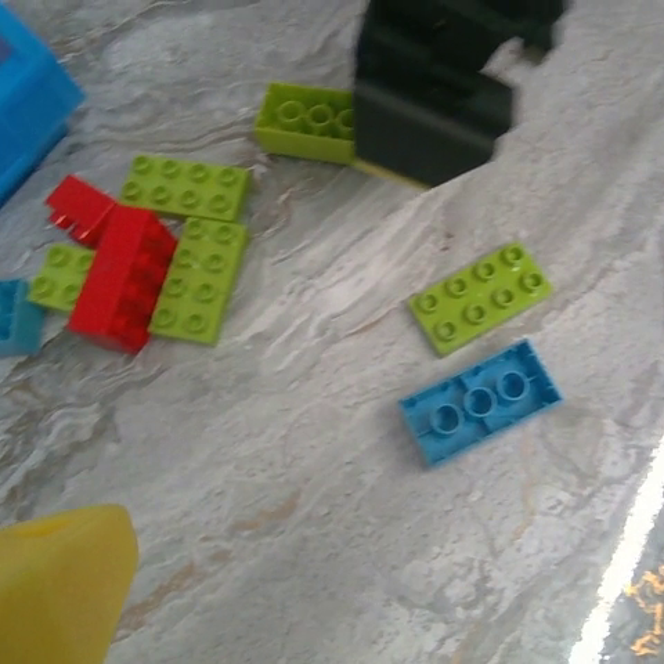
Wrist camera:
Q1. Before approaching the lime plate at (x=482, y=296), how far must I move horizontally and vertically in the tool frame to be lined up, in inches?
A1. 1.5 inches right, 1.0 inches down

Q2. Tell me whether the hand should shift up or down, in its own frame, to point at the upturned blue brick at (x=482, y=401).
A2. down

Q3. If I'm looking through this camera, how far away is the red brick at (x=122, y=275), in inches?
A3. 9.6 inches

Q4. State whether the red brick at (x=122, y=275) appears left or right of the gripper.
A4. left

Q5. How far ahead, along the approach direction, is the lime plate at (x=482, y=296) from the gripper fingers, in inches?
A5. 6.8 inches

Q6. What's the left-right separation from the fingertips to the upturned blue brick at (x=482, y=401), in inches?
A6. 1.4 inches right

